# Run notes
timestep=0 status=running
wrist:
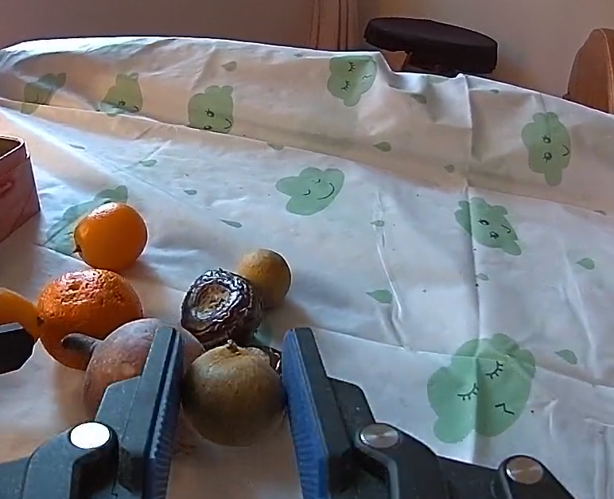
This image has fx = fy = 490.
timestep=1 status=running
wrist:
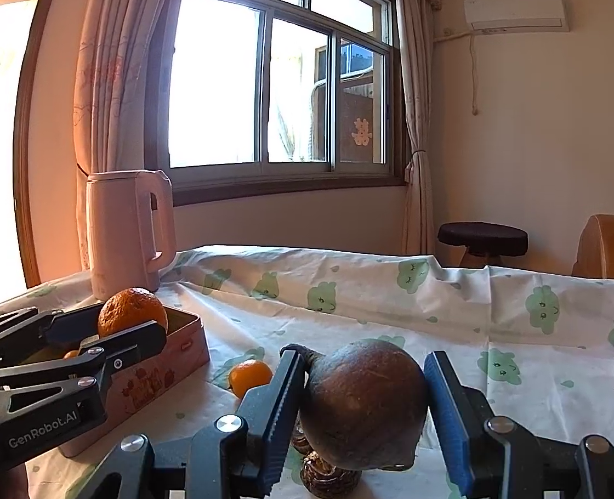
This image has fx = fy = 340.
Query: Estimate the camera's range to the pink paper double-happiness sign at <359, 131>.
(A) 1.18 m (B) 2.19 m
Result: (B)
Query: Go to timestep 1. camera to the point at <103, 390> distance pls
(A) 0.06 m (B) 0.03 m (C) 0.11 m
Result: (C)
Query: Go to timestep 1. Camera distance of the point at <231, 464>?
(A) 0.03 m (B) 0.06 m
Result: (B)
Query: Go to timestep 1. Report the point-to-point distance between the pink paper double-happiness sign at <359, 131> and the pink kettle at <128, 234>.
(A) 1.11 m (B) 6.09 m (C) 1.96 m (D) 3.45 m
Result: (C)
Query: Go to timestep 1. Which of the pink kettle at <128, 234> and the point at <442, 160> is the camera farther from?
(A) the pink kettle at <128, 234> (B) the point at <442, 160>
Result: (B)
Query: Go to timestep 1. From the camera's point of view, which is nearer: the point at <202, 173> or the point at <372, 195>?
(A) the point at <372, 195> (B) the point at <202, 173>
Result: (B)
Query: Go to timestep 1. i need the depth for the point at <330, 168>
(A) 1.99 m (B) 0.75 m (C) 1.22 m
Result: (A)
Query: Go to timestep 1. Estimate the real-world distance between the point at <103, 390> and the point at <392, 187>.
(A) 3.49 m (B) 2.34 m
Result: (B)
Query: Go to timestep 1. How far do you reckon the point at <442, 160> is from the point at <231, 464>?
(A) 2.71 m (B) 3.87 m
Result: (A)
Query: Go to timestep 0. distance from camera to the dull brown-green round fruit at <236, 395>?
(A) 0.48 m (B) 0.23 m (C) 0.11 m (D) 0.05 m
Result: (C)
